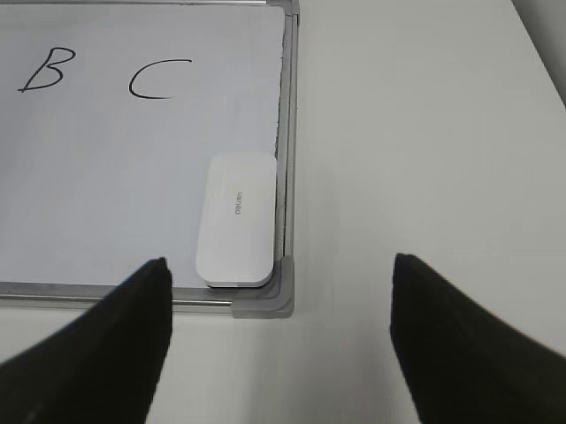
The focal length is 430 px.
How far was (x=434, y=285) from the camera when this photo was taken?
98 millimetres

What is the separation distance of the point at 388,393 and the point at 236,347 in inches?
4.39

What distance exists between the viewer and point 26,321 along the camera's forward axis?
13.25 inches

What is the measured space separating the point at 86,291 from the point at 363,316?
0.709 feet

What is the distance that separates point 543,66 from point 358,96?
225 mm

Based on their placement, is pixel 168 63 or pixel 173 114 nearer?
pixel 173 114

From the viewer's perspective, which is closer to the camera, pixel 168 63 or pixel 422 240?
pixel 422 240

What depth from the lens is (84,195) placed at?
0.402m

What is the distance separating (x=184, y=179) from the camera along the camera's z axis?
1.346 feet

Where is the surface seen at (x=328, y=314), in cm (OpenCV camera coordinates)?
(3.3, 9.1, 33.4)

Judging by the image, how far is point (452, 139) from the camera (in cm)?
44.3

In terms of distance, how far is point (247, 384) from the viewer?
306 millimetres

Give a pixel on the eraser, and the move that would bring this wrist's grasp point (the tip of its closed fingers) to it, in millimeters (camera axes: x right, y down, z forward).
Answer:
(237, 220), offset (-38, -5, 231)

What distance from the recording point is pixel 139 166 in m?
0.422

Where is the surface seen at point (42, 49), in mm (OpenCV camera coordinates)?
(-301, -182, 541)

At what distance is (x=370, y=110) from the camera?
47.1 centimetres

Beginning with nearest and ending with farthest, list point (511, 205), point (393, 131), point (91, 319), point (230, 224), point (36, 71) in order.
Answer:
point (91, 319) < point (230, 224) < point (511, 205) < point (393, 131) < point (36, 71)

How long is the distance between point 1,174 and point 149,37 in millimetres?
246
